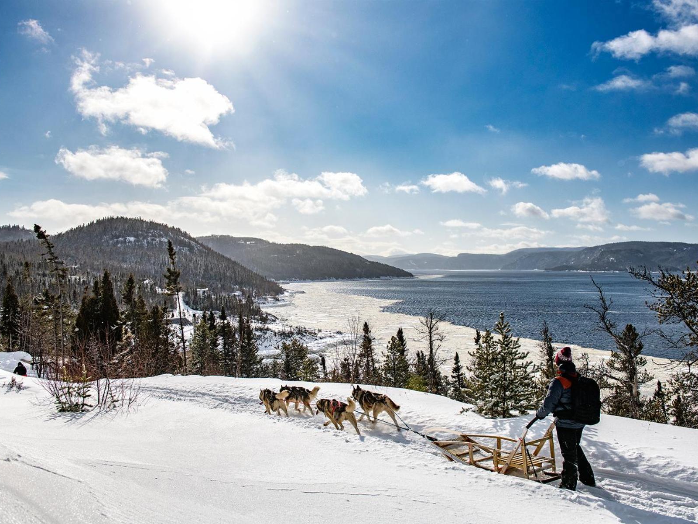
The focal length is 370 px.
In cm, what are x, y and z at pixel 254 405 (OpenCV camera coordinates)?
(-287, 435, 1131)

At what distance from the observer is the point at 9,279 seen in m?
50.4

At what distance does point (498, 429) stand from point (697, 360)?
1196 cm

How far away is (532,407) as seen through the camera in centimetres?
1681

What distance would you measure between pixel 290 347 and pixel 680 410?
3290 cm

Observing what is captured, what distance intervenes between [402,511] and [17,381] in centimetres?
1410

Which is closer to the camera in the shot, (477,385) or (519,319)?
(477,385)

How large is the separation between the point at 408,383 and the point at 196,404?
64.9ft

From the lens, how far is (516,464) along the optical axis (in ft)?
21.2

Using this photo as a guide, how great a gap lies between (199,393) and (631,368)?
20324 millimetres

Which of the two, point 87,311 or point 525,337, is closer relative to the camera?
point 87,311

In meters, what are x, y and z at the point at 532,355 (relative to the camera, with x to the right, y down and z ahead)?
(22.65, 11.52, 45.79)

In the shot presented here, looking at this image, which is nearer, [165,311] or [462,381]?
[462,381]

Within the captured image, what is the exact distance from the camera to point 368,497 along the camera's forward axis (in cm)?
507

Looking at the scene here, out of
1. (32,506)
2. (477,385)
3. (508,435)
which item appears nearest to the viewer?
(32,506)

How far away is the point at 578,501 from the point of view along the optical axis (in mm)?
5323

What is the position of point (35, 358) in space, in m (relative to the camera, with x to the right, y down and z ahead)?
(-27.93, 8.67, 33.54)

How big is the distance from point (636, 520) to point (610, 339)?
60.8 metres

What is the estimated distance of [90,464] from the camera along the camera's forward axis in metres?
5.17

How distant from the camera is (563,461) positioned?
20.3ft

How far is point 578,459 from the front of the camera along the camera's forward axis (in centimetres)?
617

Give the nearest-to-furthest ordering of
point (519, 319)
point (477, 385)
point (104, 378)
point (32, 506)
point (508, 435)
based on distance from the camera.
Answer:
point (32, 506), point (508, 435), point (104, 378), point (477, 385), point (519, 319)

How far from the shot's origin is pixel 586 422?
19.1 ft
